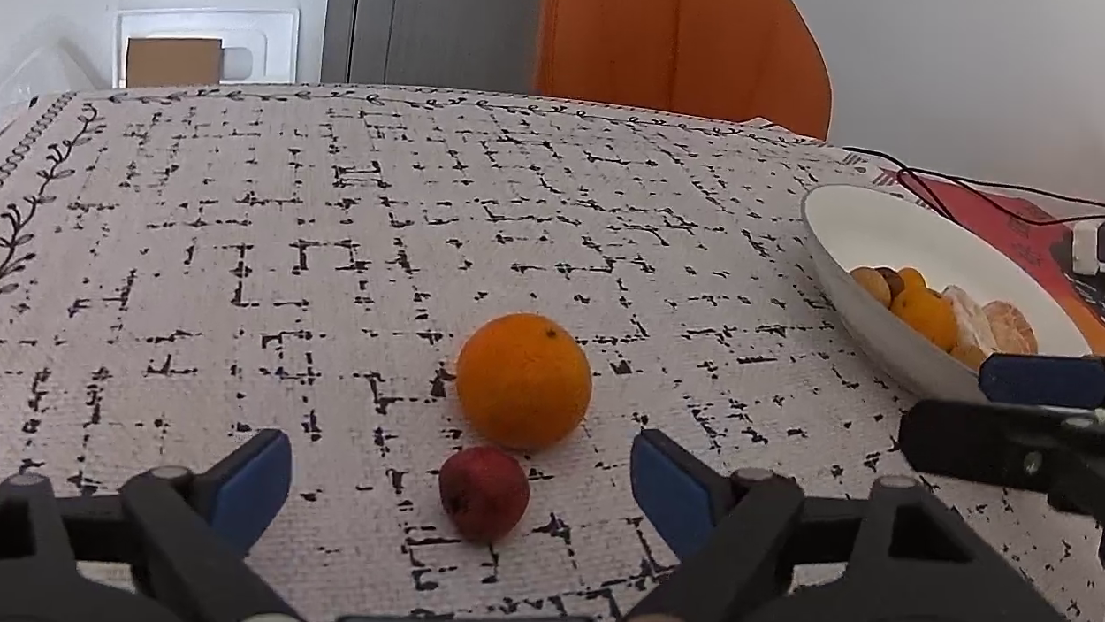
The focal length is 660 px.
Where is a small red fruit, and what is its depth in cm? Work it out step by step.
Pixel: (483, 494)
Endpoints: (445, 513), (525, 473)
Apparent span = sqrt((525 - 445)**2 + (513 - 473)**2) = 89 px
Actual span ~ 2.3 cm
Distance from the camera = focal length * actual span / apparent span = 660 * 2.3 / 89 = 17.1 cm
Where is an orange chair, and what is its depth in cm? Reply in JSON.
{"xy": [679, 25], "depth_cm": 78.1}
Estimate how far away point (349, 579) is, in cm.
14.6
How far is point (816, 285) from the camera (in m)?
0.312
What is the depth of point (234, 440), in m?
0.174
